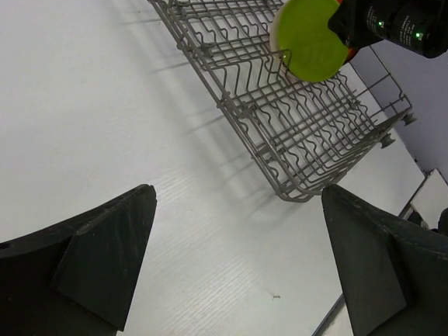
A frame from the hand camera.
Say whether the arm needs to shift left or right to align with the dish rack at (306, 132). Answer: right
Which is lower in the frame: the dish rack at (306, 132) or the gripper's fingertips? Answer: the gripper's fingertips
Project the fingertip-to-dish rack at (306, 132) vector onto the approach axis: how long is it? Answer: 29.8cm
